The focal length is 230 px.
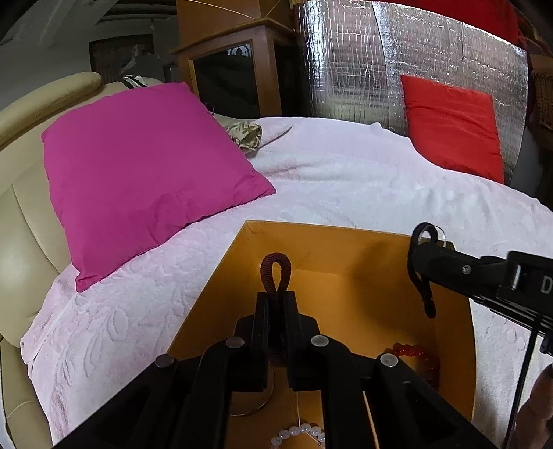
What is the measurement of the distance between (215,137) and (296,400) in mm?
414

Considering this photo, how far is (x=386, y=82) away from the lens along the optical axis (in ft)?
2.233

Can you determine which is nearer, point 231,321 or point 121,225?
point 231,321

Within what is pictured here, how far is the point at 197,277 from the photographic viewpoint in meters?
0.259

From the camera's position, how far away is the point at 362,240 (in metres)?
0.188

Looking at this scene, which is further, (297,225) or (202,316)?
(297,225)

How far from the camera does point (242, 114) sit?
0.794 meters

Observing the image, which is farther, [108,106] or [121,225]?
[108,106]

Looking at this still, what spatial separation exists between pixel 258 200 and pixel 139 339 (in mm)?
294

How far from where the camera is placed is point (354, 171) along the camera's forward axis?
44.5 centimetres

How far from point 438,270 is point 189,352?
0.554 ft

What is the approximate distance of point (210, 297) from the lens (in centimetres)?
16.2

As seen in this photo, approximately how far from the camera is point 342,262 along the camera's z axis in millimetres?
210

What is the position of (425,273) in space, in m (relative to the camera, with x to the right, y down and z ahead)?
(0.085, 0.026, 0.106)

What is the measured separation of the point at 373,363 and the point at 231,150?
1.324 ft

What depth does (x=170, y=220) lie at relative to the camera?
1.027ft

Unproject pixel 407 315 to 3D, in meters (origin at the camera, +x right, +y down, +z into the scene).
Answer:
(0.123, 0.083, 0.173)

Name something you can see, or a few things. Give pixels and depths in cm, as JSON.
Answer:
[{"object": "open orange cardboard box", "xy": [346, 267], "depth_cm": 21.3}]
